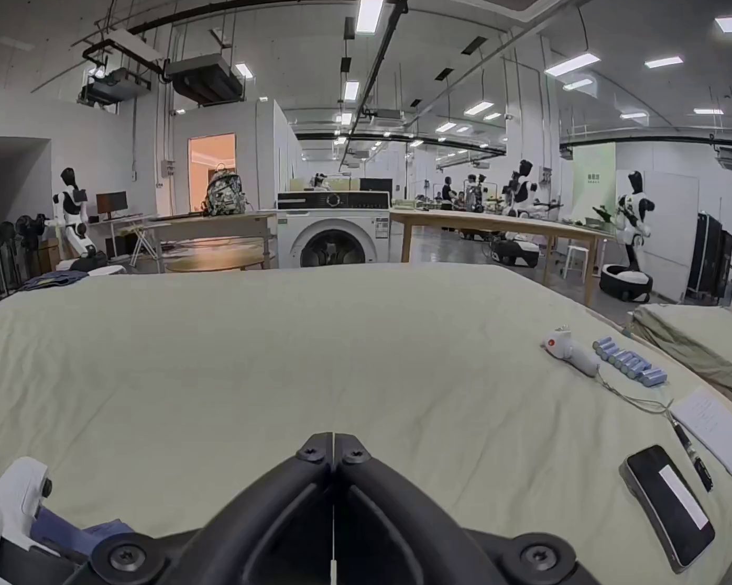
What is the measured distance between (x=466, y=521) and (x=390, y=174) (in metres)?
8.523

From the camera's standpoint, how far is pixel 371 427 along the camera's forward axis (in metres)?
0.317

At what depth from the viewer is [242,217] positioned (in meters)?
1.480

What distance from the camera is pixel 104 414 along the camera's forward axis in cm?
26.3

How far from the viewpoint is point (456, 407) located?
349 mm

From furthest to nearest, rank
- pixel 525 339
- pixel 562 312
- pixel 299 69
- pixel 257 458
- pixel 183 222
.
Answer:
pixel 299 69, pixel 183 222, pixel 562 312, pixel 525 339, pixel 257 458

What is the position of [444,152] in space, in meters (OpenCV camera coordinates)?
(2.280, -3.966, 7.753)

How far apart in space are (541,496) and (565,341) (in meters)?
0.327

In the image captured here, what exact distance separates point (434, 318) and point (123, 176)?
686.0 cm

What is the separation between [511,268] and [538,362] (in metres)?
4.056

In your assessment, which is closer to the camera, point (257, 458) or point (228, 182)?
point (257, 458)

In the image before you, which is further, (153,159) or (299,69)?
(299,69)

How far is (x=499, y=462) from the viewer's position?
259 mm

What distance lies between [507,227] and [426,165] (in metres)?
7.021

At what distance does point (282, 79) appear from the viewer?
23.904ft

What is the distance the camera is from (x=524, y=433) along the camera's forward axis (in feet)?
0.970

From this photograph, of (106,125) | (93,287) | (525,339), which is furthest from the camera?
(106,125)

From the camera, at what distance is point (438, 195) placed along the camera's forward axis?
7.893 meters

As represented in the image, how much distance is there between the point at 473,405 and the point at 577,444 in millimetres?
146

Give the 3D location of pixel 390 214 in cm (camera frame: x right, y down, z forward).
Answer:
(13.3, -41.2, 155.6)

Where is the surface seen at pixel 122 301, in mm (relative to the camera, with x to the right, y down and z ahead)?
(-673, 19, 643)

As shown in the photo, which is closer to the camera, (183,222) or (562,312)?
(562,312)

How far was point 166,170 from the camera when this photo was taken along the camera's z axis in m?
5.101
